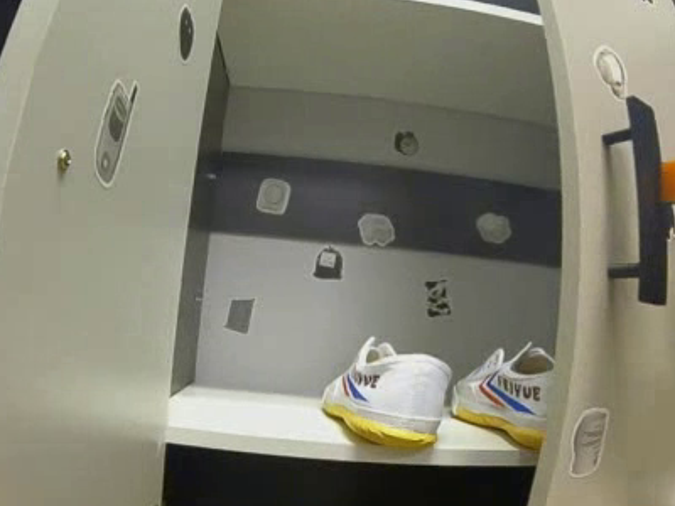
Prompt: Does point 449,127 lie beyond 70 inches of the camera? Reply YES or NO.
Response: NO

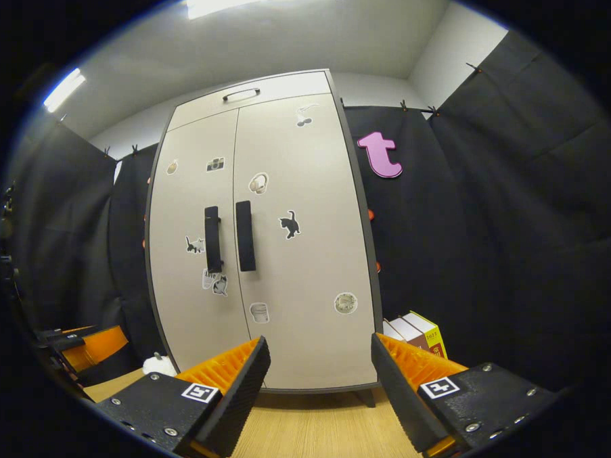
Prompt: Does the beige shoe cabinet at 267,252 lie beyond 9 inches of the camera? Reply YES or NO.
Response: YES

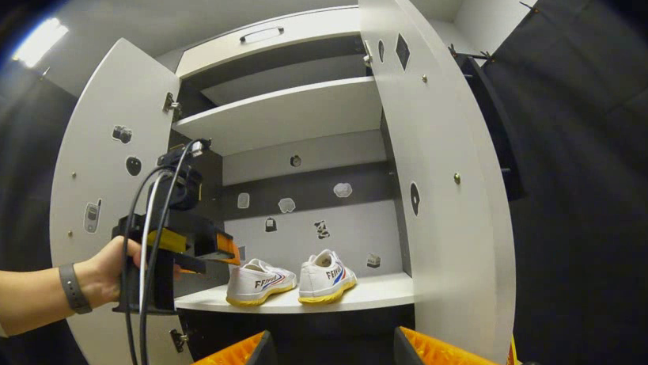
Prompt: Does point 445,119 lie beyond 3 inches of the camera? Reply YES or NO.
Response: YES

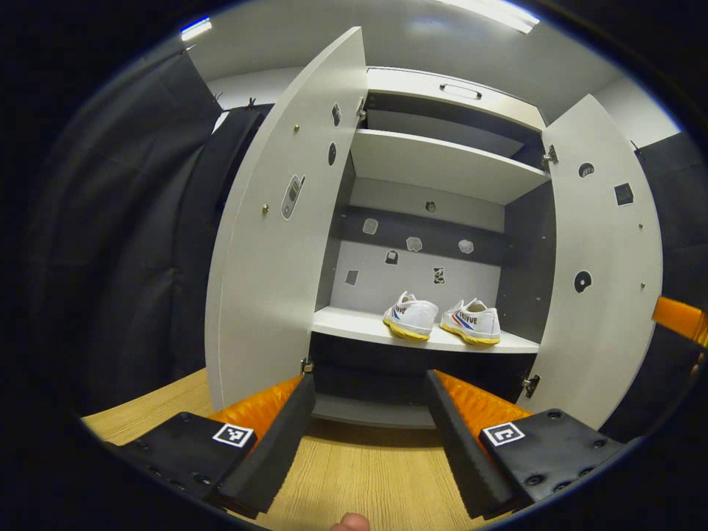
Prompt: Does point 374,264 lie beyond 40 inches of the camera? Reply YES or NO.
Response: NO

